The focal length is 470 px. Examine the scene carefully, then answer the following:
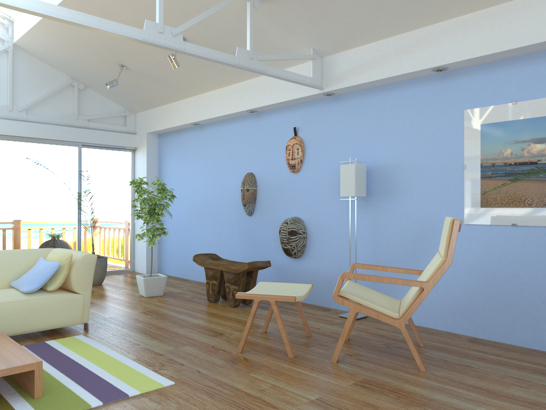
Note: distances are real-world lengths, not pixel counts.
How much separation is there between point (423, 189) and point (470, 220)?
1.63 feet

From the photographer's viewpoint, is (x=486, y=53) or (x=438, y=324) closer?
(x=486, y=53)

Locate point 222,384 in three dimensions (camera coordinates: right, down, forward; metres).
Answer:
(-0.30, 1.06, 2.80)

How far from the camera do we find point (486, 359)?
327 cm

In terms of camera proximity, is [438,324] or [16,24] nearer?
[438,324]

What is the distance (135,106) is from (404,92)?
4543mm

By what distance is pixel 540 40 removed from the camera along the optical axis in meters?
3.30

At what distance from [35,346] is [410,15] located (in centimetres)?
389

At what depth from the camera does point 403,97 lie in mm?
4312

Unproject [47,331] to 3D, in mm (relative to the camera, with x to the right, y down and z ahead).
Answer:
(-1892, 1061, 3961)

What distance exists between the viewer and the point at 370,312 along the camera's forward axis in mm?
3119

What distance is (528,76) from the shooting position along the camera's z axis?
354 cm

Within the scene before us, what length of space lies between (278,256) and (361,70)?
229cm

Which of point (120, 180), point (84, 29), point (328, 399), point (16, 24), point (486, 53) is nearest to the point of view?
point (328, 399)

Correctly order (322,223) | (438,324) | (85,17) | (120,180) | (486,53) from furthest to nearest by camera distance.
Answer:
(120,180) → (322,223) → (438,324) → (486,53) → (85,17)

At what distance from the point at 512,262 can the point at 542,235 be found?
301 mm

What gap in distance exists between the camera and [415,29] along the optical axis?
4005 mm

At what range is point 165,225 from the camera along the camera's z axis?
733 centimetres

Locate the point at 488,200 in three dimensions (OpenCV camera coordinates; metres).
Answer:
(1.70, -0.03, 3.75)

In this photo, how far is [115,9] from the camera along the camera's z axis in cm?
494

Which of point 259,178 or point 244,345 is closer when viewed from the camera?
point 244,345

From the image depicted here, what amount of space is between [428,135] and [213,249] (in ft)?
11.1

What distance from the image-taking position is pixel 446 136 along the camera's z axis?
4013 mm
